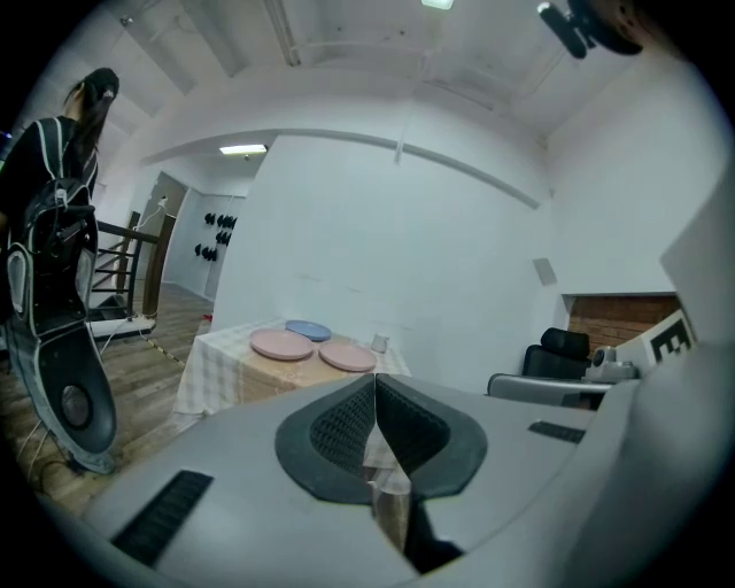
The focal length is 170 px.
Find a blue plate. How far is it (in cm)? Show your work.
Position in the image: (315, 331)
Opposite edges: (286, 323), (330, 337)
Span in pixels = √((330 − 286)² + (337 − 323)²) = 46 px
Real span ≈ 24.8 cm
Depth = focal length × real span ÷ span in pixels = 170 × 24.8 ÷ 46 = 91.7 cm
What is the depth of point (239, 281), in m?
1.024
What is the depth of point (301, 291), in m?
1.032
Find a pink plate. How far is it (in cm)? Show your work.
Position in the image: (346, 356)
Opposite edges: (321, 348), (374, 366)
Span in pixels = √((374 − 321)² + (366 − 348)²) = 56 px
Real span ≈ 22.8 cm
Depth = focal length × real span ÷ span in pixels = 170 × 22.8 ÷ 56 = 69.2 cm
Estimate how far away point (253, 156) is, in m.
2.786
